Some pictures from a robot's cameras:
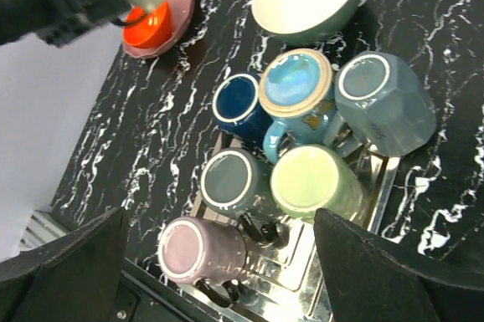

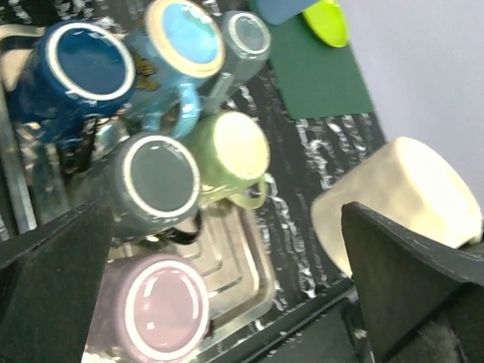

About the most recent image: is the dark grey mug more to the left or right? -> left
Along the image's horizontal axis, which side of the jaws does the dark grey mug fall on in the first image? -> right
